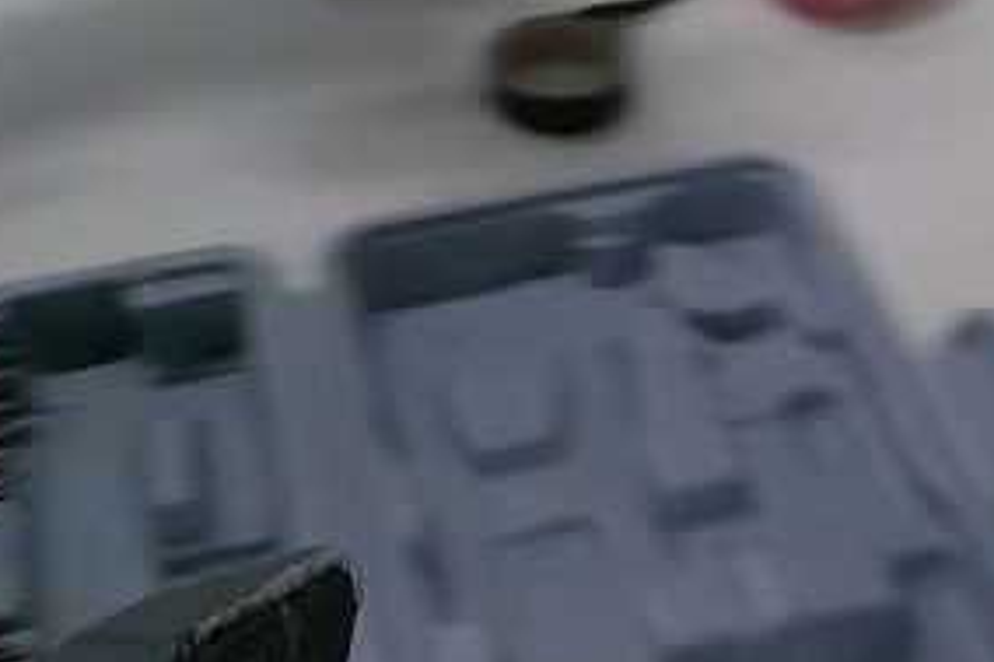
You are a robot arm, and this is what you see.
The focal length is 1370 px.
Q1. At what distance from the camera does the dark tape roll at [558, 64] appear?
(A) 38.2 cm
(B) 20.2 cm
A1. A

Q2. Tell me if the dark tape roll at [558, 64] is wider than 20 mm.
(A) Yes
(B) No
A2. A

